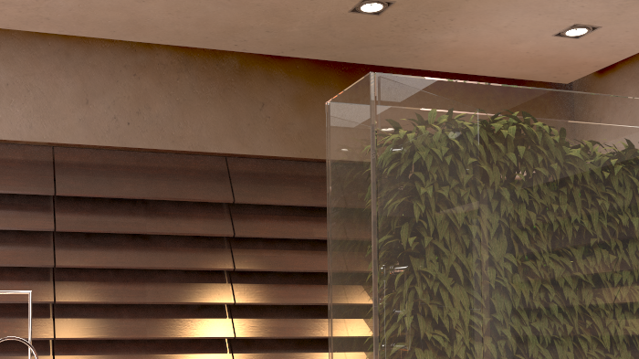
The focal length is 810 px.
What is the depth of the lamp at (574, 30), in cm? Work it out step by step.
Opposite edges: (554, 35), (600, 27)
True span: about 23.6 cm
Apparent span = sqrt((600 - 554)^2 + (35 - 27)^2) = 47 px
Depth = focal length * true span / apparent span = 810 * 23.6 / 47 = 406.7 cm
